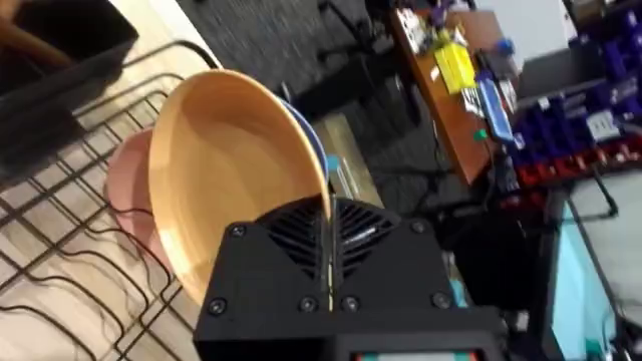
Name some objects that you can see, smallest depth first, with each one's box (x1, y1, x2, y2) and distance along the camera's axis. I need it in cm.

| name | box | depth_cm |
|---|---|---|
| wooden utensil | [0, 0, 73, 67] | 22.5 |
| black utensil holder | [0, 0, 137, 184] | 25.5 |
| black wire dish rack | [0, 72, 199, 360] | 32.5 |
| pink bowl | [105, 129, 171, 270] | 33.9 |
| computer monitor | [533, 193, 616, 360] | 131.0 |
| yellow package | [434, 42, 476, 94] | 132.7 |
| wooden desk | [392, 11, 503, 185] | 134.9 |

